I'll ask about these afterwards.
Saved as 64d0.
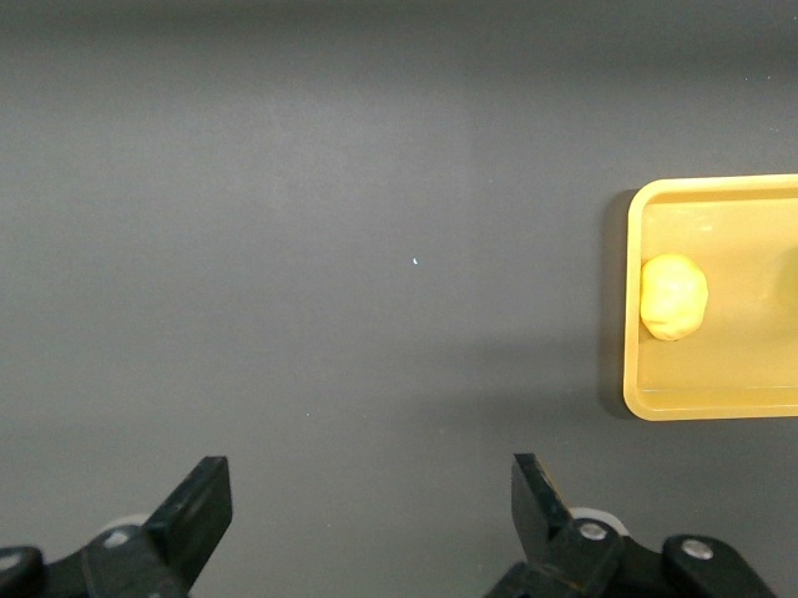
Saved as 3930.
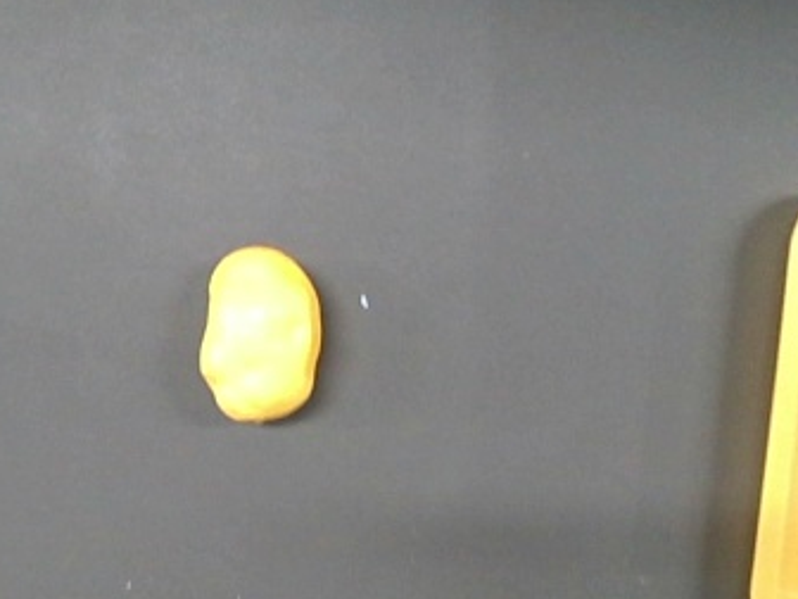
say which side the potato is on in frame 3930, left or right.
Left.
